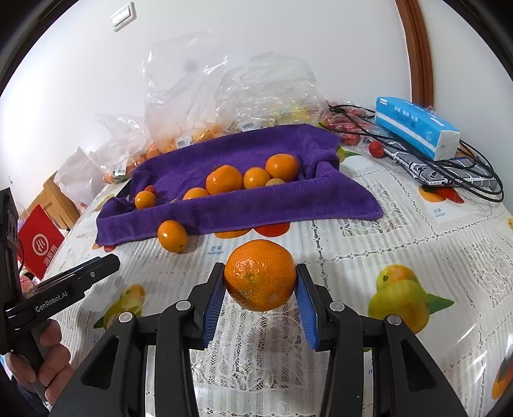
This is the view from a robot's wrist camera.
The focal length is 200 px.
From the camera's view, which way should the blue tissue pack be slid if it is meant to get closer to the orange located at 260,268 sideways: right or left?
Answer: left
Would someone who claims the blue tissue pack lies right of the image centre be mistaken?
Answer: no
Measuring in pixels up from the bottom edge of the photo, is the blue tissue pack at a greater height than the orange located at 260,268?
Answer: yes
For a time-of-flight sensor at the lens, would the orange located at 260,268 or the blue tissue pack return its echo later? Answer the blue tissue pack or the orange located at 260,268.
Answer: the blue tissue pack
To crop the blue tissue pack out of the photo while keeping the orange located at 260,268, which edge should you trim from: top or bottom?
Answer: top
